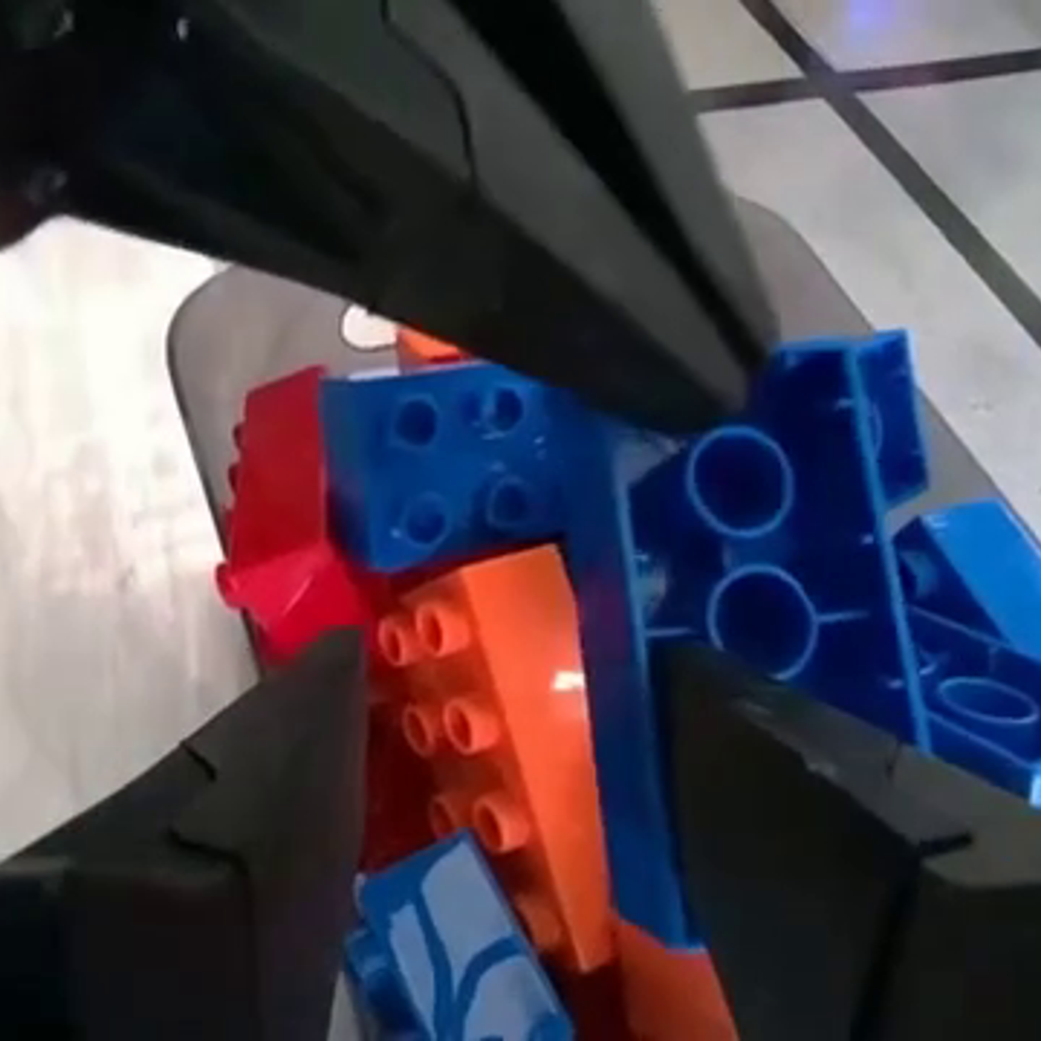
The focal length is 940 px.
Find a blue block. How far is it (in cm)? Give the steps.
Location: (440, 432)
Opposite edges: (432, 370), (454, 560)
Size in pixels = sqrt((454 - 432)^2 + (560 - 370)^2) = 191 px
True size ≈ 3.2 cm
Distance = focal length * true size / size in pixels = 940 * 3.2 / 191 = 15.7 cm
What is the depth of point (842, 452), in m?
0.112
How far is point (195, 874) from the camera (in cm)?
5.4
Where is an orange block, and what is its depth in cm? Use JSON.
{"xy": [478, 634], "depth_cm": 14.8}
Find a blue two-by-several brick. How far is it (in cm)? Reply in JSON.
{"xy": [730, 550], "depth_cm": 11.1}
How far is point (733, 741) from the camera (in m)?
0.083
